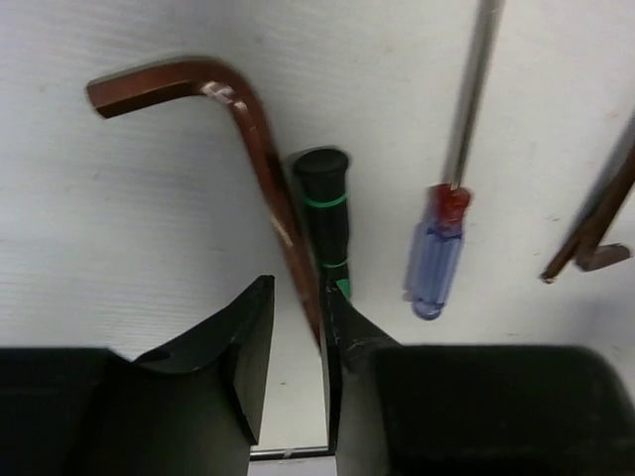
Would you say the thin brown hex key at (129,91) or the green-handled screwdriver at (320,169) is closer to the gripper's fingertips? green-handled screwdriver
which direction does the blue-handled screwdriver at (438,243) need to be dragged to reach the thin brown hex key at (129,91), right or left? left
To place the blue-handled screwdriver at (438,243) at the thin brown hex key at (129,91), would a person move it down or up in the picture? up
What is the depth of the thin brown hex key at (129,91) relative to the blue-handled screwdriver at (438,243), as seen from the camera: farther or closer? closer
